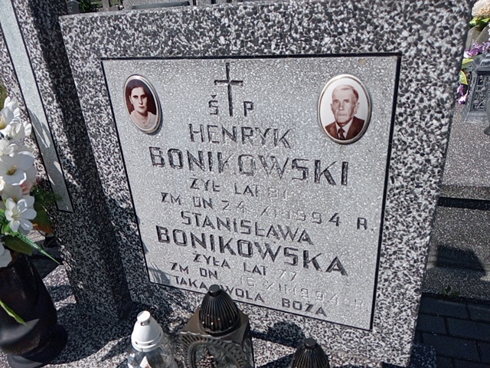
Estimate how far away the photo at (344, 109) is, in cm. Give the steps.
Endpoints: (344, 74), (344, 144)
Actual span ≈ 10.7 cm
Span in the image = 144 - 74 = 70 px
Focal length ≈ 400 px
Depth = focal length · actual span / span in the image = 400 · 10.7 / 70 = 61.1 cm
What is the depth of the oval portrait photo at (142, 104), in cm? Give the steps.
Endpoints: (133, 75), (152, 133)
Actual span ≈ 11.4 cm
Span in the image = √((152 - 133)² + (133 - 75)²) = 61 px
Depth = focal length · actual span / span in the image = 400 · 11.4 / 61 = 74.8 cm
